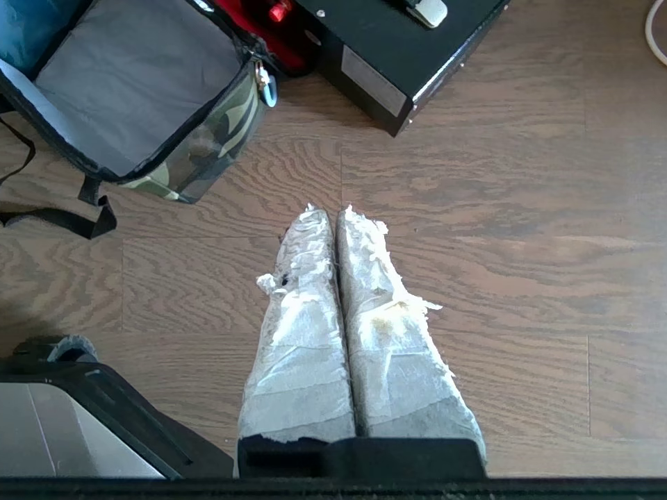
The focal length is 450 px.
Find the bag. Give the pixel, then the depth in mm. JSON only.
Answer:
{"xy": [124, 89], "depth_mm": 584}

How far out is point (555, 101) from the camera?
60.4 centimetres

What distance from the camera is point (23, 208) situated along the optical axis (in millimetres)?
579

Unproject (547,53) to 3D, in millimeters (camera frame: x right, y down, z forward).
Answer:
(277, -256, 607)

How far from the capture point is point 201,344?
1.891 ft

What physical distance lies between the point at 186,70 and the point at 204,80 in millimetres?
30

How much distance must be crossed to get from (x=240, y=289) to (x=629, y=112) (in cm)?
55.2

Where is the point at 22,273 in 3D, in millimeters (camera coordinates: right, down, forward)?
(-428, 32, 575)

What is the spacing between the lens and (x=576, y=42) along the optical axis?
60.9 cm

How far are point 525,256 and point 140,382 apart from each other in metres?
0.53

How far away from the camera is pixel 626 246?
0.60 m

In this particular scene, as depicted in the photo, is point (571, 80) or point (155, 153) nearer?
point (155, 153)

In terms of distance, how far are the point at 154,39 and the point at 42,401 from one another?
0.47 m

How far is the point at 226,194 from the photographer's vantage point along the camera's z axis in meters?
0.59

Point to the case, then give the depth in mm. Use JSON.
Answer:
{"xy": [396, 48], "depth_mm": 460}

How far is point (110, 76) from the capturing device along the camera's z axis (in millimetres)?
584

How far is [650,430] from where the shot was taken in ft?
1.95
